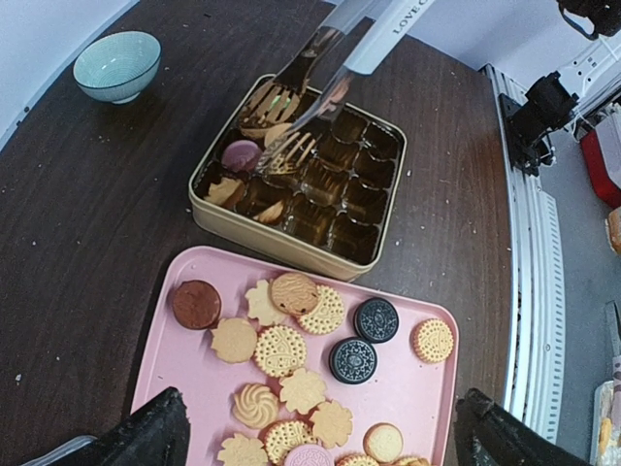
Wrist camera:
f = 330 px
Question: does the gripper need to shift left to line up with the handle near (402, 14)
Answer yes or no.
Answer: No

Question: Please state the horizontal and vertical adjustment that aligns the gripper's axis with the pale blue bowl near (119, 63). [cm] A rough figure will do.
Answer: Left 26 centimeters; up 16 centimeters

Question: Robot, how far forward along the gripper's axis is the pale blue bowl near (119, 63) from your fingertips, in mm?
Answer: About 322 millimeters

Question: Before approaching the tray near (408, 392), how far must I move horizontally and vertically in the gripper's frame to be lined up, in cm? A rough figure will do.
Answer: Right 9 centimeters; down 18 centimeters

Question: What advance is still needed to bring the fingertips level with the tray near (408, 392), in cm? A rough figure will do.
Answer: About 15 centimeters

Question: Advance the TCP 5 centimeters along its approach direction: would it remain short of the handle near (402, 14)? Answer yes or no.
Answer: Yes

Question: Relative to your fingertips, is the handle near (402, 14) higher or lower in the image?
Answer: Higher

